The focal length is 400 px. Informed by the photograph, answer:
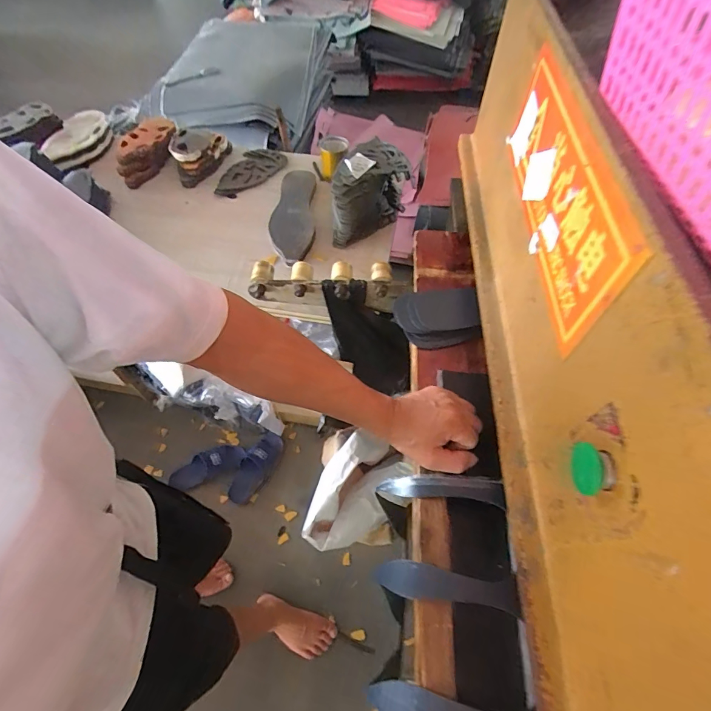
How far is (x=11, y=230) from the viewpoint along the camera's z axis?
0.748ft

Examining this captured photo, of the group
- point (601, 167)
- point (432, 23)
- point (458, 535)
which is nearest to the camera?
point (601, 167)

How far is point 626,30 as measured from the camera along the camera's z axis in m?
0.318

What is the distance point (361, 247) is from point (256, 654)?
1179 mm

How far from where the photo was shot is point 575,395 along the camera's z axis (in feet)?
1.177

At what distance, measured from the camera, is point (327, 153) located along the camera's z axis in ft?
3.489

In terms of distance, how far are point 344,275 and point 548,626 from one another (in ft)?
1.912

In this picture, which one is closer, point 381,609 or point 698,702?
point 698,702

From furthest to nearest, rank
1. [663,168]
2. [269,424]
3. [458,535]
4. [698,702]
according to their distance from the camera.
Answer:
[269,424], [458,535], [663,168], [698,702]

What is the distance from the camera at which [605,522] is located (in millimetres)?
301

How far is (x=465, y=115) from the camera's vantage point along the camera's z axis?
1801 mm

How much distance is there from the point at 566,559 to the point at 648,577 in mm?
109

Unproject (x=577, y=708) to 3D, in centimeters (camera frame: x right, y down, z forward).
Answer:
(17.5, 27.9, 31.5)

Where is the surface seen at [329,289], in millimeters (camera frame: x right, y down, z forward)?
(-48, -123, 743)

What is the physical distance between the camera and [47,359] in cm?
27.5

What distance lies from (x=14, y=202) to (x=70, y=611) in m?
0.337

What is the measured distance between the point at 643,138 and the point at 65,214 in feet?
1.373

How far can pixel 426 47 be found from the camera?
7.572ft

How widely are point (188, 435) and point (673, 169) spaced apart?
152.8cm

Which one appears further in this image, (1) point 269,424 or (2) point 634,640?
(1) point 269,424

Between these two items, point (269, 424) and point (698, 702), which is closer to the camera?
point (698, 702)

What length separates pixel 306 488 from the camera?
136.8 centimetres

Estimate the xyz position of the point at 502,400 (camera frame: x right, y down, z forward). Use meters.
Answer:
(0.177, 0.054, 0.481)
